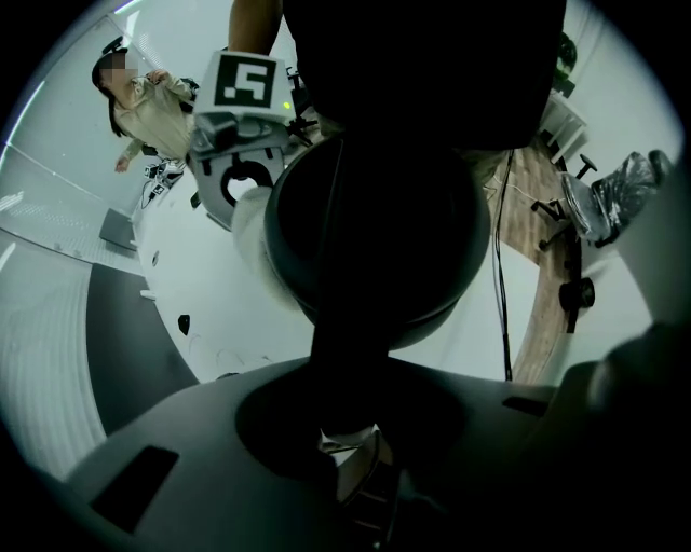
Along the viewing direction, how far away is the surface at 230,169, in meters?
0.124 m.
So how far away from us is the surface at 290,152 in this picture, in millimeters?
1494 mm.
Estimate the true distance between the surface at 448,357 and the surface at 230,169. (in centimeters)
37.1 cm.
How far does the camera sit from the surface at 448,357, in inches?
8.5 in.
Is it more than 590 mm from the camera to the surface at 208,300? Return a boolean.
False
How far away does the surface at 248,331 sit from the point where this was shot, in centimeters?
28.7 cm.
